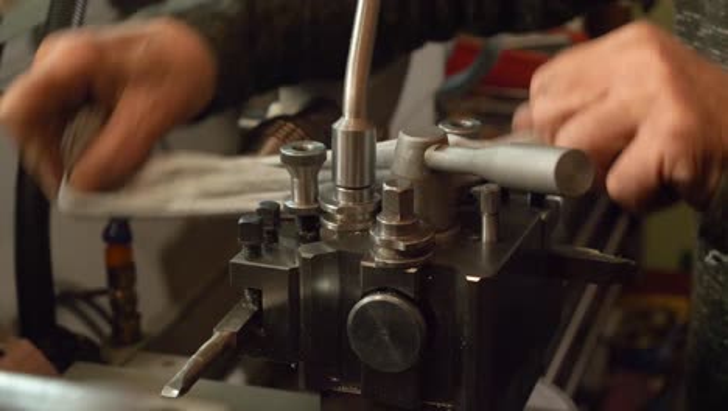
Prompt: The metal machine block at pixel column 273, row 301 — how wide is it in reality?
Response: 3.6 centimetres

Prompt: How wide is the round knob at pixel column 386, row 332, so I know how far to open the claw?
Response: 4.2 centimetres

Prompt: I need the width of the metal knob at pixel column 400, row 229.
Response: 2.8 centimetres

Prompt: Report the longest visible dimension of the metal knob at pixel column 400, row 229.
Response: 4.4 centimetres

